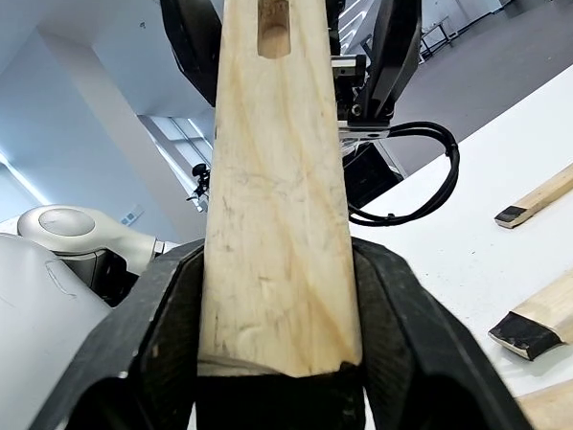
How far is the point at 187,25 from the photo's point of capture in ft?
0.40

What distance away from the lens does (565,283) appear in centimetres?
22.1

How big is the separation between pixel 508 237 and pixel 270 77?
359 millimetres

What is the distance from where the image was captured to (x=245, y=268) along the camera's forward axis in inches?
2.84

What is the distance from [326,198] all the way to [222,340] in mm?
44

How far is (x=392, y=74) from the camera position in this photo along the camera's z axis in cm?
13.3

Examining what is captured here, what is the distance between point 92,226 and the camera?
28.3 centimetres

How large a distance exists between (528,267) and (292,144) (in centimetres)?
31.5

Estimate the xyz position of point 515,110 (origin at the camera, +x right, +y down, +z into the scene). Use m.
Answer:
(0.442, -0.201, 0.577)

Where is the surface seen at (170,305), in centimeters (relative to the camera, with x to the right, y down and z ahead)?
(-2.4, 1.9, 6.0)

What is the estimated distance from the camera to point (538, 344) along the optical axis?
0.21 m

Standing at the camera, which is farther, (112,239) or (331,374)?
(112,239)

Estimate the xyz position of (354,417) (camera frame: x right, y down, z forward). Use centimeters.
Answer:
(1.5, 4.5, 6.3)

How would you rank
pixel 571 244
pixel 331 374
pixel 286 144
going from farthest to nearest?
1. pixel 571 244
2. pixel 286 144
3. pixel 331 374

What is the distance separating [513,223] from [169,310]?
401mm

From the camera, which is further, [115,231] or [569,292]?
[115,231]

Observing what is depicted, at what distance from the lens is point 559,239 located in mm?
287

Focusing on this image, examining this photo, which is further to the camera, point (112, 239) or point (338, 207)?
point (112, 239)

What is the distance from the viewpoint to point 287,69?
95 millimetres

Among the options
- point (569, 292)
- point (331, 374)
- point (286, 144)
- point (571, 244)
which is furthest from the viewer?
point (571, 244)

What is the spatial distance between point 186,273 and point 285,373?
3.2 cm

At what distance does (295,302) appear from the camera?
69mm
